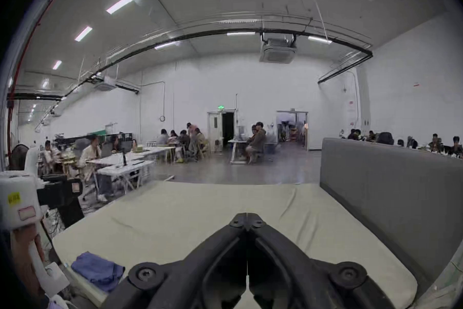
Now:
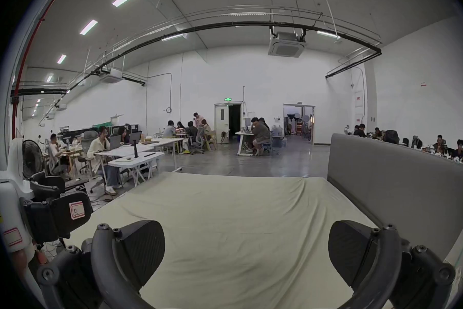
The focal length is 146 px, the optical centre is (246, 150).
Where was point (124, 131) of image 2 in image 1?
[116, 139]
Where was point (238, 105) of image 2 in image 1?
[232, 113]
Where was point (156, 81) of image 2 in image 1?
[149, 90]
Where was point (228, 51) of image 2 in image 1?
[221, 59]
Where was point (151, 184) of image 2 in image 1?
[140, 193]
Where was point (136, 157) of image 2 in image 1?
[125, 165]
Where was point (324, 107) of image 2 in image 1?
[317, 113]
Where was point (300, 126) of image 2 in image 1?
[294, 133]
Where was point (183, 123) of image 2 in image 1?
[176, 131]
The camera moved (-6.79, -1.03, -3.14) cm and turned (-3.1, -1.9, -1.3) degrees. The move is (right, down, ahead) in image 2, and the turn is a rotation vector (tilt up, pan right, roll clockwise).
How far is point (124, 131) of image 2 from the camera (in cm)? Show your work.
In image 1: (116, 139)
Lens distortion: too large to triangulate
Depth ≈ 237.8 cm
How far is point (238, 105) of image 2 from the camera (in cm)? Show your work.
In image 1: (232, 113)
Lens distortion: small
Without the rotation = (232, 113) rotated by (3.1, 1.9, 1.3) degrees = (238, 104)
Shift in y = 104 - 105 = -1 px, too small to triangulate
Depth ≈ 727.7 cm
